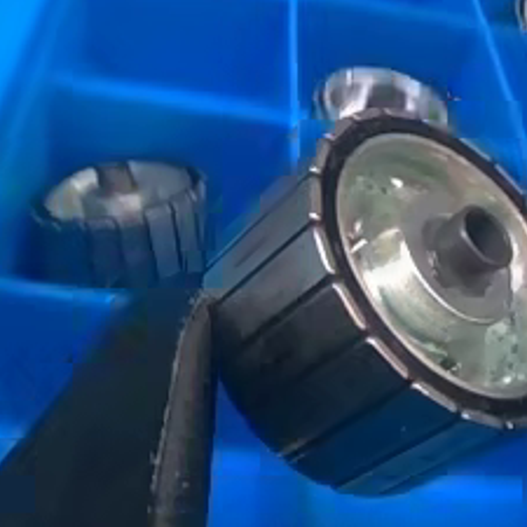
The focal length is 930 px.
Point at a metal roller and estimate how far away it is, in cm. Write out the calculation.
Position in the image: (399, 317)
Edge pixels: (311, 158), (460, 455)
Span in pixels = sqrt((460 - 311)**2 + (455 - 158)**2) = 332 px
Real span ~ 3.3 cm
Depth = focal length * real span / span in pixels = 930 * 3.3 / 332 = 9.2 cm
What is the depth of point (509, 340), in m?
0.091
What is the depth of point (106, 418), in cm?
7.3
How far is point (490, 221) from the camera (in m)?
0.096
